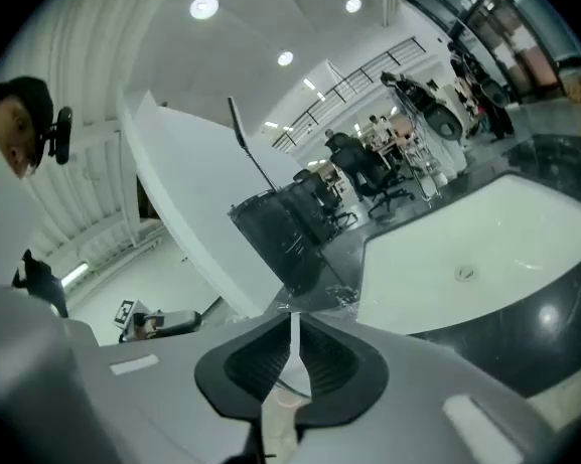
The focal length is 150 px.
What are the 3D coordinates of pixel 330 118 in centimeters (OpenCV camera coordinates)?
(138.8, -404.1, 460.2)

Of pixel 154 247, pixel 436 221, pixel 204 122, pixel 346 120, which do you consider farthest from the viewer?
pixel 346 120

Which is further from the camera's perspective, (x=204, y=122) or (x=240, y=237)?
(x=204, y=122)

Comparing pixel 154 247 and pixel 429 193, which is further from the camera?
pixel 154 247

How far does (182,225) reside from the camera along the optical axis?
0.673 m

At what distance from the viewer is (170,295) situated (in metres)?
3.084

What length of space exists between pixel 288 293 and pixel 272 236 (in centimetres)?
81.4

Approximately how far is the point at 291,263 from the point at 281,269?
4.37 inches

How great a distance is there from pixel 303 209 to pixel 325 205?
0.620 meters

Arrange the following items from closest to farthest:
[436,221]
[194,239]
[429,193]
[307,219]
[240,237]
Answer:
[436,221] < [429,193] < [194,239] < [240,237] < [307,219]

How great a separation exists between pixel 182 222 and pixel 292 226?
92.8cm

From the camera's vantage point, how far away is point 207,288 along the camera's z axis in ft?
12.383

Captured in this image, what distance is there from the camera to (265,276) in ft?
2.783

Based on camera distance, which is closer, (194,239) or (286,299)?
(286,299)

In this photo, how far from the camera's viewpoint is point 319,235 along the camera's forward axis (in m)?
1.890

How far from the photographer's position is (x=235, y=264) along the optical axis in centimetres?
75.1

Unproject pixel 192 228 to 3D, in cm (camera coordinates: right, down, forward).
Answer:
(-47.5, -1.8, 67.2)

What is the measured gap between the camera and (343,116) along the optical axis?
4.487 m

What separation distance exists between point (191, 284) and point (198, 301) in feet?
1.620

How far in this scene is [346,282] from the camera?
0.307 m

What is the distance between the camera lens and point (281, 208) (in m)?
1.435

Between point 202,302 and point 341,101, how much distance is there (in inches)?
312.51

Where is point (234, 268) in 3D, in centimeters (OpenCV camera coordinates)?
(-28.8, 18.3, 73.8)
